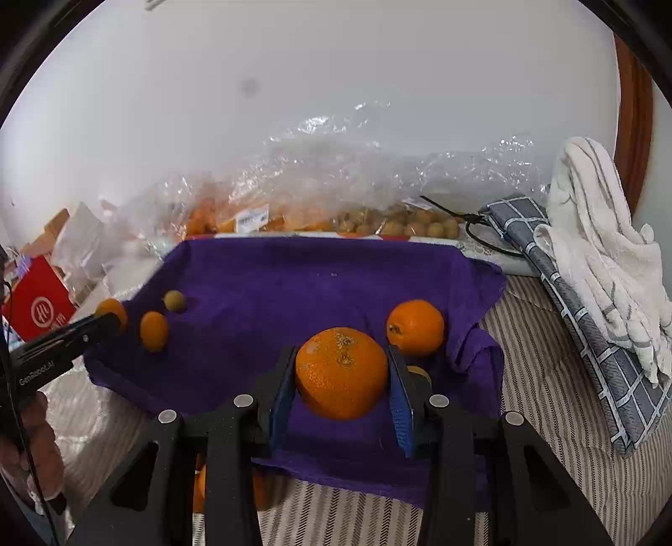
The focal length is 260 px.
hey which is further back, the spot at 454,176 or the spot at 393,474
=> spot at 454,176
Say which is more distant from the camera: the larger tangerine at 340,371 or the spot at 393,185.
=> spot at 393,185
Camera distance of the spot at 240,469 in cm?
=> 4.8
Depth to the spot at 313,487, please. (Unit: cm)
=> 12.1
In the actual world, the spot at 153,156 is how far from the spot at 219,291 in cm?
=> 38.4
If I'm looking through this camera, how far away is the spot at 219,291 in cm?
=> 26.1
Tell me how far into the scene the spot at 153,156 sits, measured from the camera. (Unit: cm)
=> 37.7
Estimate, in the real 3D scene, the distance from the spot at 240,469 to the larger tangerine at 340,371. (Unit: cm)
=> 5.3
